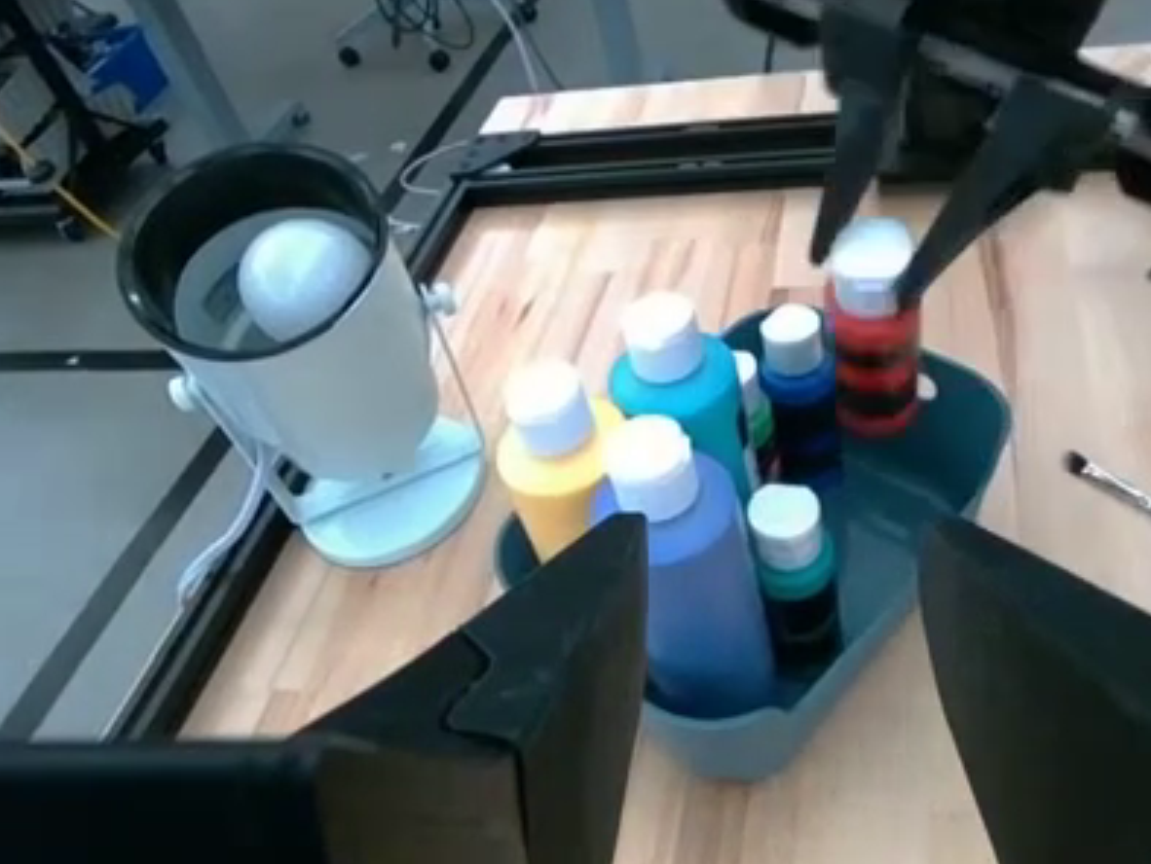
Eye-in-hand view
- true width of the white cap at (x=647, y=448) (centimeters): 2.8
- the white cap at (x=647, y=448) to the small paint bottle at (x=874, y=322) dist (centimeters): 9.1
